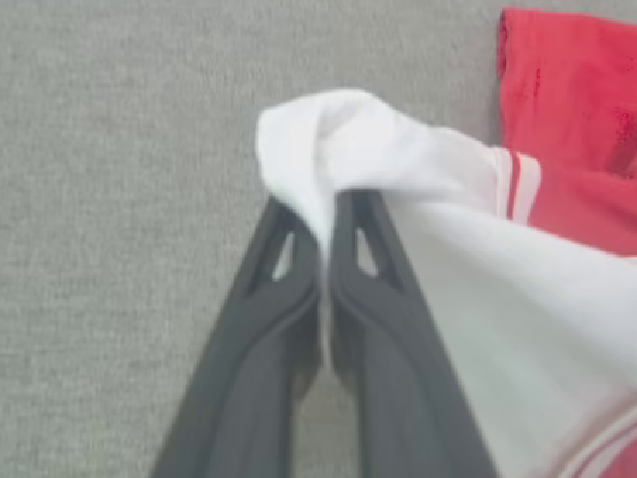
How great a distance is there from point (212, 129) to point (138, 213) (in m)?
0.045

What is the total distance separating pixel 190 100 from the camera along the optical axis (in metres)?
0.273

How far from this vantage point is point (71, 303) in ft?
0.748

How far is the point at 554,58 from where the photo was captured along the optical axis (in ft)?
0.966

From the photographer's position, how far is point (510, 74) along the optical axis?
0.291 m

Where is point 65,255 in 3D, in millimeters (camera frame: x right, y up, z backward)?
(-84, -5, -235)

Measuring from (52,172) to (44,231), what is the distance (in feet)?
0.079

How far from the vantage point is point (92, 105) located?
0.874 feet

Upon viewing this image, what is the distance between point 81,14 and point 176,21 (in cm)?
4.0

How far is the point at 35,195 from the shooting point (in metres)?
0.244

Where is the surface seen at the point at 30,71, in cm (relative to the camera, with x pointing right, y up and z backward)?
(-11.5, 6.6, -27.0)

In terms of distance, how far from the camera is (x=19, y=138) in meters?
0.254

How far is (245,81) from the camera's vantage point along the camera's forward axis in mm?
282

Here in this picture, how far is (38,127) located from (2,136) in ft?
0.042

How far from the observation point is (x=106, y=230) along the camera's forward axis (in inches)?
9.49

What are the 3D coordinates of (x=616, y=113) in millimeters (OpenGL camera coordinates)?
(129, 54, -291)

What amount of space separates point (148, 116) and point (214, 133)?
0.027 metres
